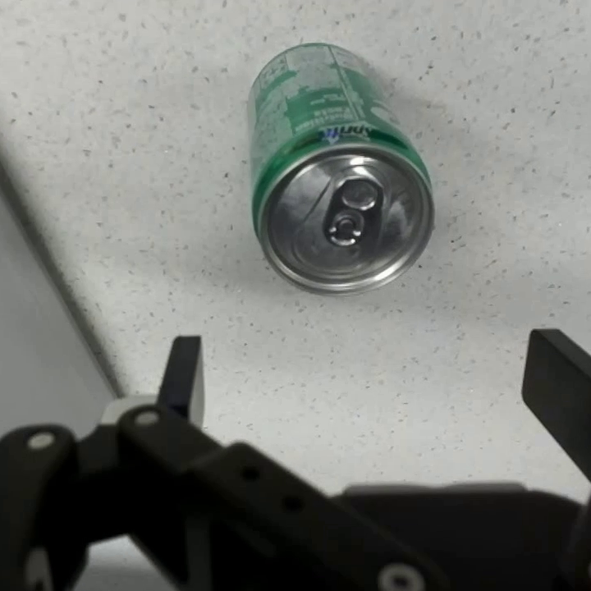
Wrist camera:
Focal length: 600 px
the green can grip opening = 5 centimetres
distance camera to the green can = 18 centimetres
